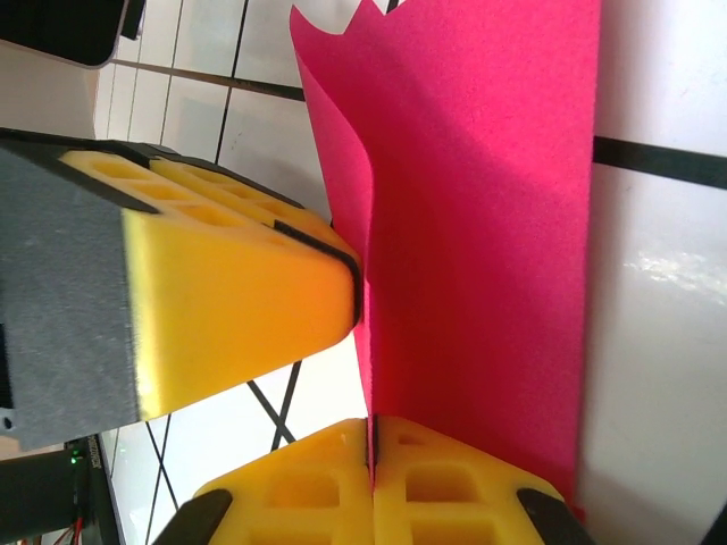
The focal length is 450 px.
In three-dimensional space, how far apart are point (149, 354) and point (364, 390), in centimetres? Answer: 5 centimetres.
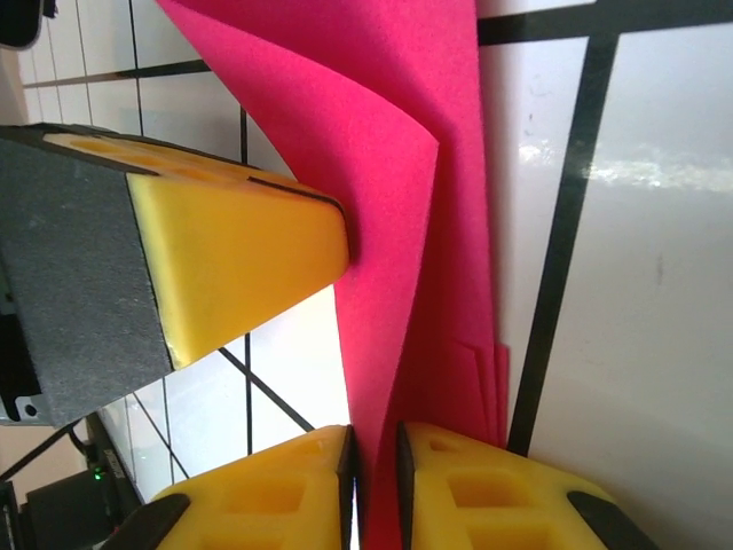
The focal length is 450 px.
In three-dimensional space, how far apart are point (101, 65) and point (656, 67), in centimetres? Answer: 27 centimetres.
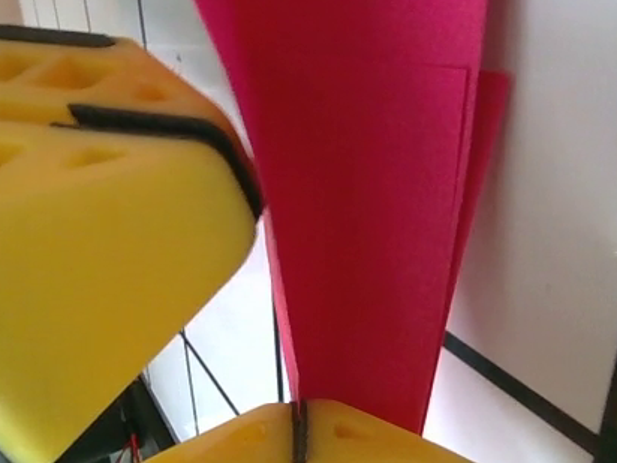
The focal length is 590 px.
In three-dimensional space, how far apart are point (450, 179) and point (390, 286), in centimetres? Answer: 2 centimetres.
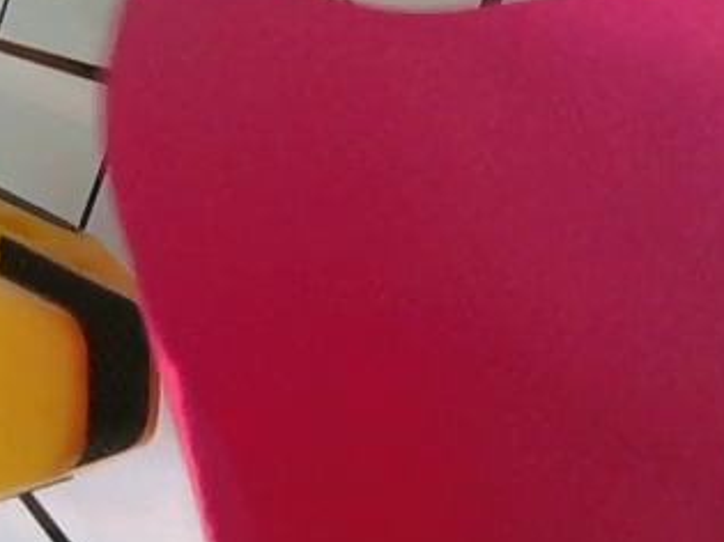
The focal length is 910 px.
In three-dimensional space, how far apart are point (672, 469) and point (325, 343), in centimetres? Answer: 5 centimetres.
